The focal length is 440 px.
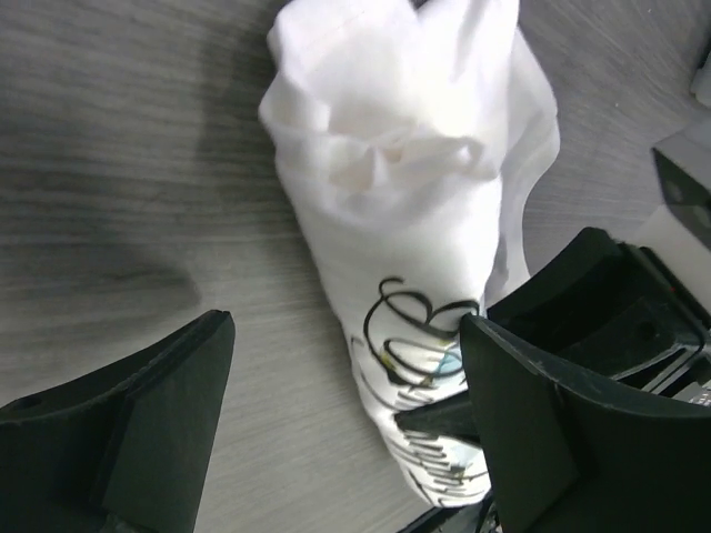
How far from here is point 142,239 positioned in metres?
0.13

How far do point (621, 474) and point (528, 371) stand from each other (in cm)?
3.1

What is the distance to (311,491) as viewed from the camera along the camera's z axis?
252mm

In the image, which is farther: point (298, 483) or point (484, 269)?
point (298, 483)

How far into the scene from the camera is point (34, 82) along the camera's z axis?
104mm

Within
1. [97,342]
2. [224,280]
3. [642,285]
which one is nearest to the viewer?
[97,342]

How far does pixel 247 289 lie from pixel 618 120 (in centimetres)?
33.4

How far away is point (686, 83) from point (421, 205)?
45.0 cm

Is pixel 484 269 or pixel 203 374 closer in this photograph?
pixel 203 374

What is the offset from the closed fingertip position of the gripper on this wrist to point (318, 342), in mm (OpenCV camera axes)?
(-15, 17, 58)

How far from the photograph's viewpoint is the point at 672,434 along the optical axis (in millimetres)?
51

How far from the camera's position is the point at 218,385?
13.2cm

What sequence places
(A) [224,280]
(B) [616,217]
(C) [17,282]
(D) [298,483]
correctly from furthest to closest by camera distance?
(B) [616,217] > (D) [298,483] > (A) [224,280] > (C) [17,282]

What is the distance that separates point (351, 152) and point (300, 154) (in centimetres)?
1.6

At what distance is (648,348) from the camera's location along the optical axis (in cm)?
15.9

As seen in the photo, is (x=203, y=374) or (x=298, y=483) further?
(x=298, y=483)

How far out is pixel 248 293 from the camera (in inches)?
6.66

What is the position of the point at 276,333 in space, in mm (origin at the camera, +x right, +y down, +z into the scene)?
(-34, 28, 187)

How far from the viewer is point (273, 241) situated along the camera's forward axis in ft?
0.55

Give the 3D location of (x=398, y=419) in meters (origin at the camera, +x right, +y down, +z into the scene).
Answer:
(0.020, 0.072, 0.208)

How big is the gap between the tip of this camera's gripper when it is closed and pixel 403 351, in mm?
34

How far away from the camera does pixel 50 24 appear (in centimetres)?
10.2

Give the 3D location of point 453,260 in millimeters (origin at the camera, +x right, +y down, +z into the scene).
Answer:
(32, -3, 142)

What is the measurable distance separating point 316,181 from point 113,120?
5.8 cm

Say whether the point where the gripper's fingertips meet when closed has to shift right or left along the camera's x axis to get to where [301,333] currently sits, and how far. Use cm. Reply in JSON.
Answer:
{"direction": "left", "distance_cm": 2.2}

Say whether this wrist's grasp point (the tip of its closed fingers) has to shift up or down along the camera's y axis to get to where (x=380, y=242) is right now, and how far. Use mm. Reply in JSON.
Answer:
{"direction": "up", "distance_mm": 27}

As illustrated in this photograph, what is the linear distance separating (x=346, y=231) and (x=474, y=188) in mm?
42
